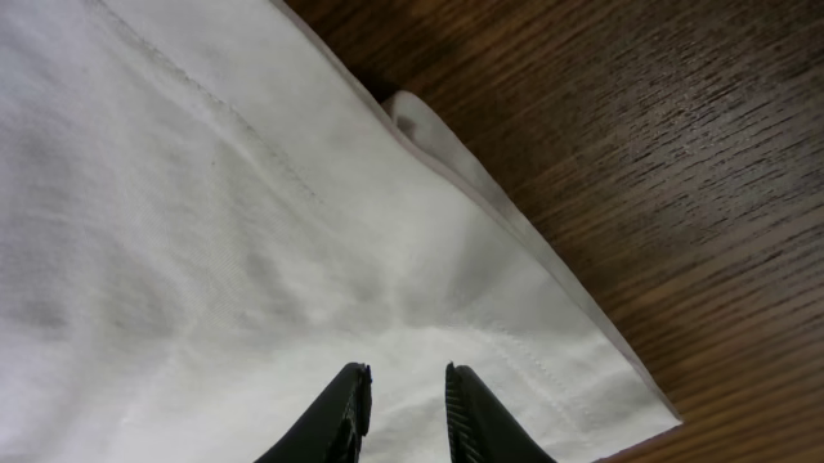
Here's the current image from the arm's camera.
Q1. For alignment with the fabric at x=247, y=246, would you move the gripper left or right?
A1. left

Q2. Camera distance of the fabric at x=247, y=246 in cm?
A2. 10.6 cm

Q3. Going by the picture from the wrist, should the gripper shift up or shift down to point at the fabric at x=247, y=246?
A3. up

